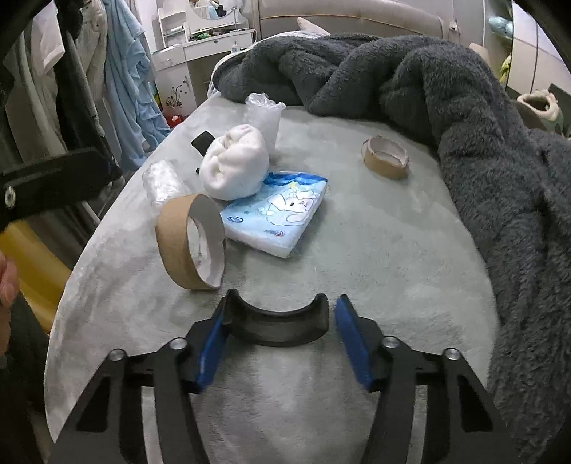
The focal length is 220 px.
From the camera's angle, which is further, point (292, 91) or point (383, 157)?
point (292, 91)

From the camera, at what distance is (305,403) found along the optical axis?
0.083m

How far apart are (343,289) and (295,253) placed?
38mm

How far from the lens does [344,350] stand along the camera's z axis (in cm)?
10.0

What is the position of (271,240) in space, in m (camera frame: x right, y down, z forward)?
(-0.008, 0.005, 0.129)

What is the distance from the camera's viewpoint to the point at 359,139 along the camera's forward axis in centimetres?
24.7

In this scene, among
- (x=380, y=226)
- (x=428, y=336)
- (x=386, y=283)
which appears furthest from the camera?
(x=380, y=226)

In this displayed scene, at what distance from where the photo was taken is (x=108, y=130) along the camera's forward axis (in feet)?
2.600

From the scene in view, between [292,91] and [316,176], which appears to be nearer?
[316,176]

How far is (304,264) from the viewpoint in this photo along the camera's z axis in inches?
5.38

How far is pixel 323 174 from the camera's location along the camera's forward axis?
19.8 cm

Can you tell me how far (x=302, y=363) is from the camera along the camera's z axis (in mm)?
97

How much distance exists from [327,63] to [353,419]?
17.03 inches

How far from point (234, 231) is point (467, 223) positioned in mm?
191

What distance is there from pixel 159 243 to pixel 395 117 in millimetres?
314

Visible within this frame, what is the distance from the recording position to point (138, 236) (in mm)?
164

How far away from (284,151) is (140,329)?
212mm

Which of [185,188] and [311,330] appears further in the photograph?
[185,188]

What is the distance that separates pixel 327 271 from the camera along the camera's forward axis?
13.2cm

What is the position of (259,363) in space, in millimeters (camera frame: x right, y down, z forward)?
(-13, 67, 98)

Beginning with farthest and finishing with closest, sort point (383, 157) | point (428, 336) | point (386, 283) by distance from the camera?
1. point (383, 157)
2. point (386, 283)
3. point (428, 336)

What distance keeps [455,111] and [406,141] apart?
104 mm

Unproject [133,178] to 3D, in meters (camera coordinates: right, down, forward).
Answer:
(-0.203, -0.074, 0.242)
